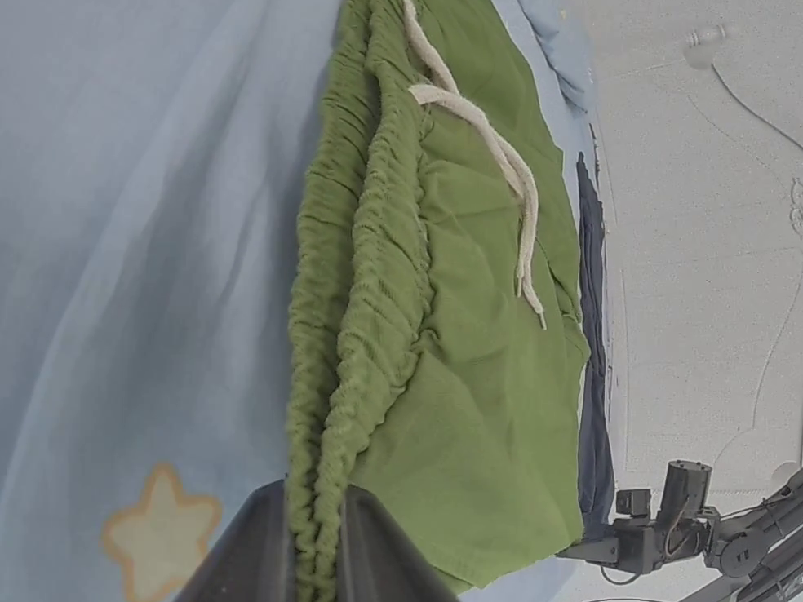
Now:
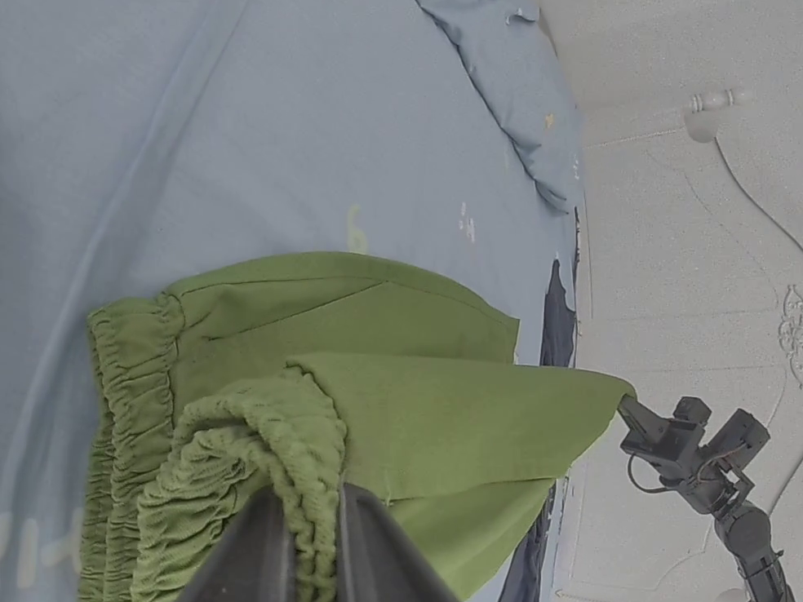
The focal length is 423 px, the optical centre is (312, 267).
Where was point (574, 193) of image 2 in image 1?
[589, 95]
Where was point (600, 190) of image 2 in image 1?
[612, 114]
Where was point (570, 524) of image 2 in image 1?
[618, 413]
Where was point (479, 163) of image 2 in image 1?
[512, 15]
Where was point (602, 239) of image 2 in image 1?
[618, 154]
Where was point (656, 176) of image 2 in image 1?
[661, 98]
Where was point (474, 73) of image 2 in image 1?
out of view
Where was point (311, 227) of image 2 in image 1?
out of view
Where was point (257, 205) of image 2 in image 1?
out of view
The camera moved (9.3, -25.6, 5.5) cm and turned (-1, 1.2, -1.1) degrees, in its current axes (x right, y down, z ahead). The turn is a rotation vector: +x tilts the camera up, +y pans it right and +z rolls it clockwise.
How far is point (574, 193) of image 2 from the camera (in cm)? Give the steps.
Match in image 1: (589, 95)
Lens distortion: too large to triangulate
Depth ≈ 78.5 cm
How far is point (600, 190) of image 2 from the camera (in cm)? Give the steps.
Match in image 1: (612, 114)
Lens distortion: too large to triangulate
Depth ≈ 105.8 cm
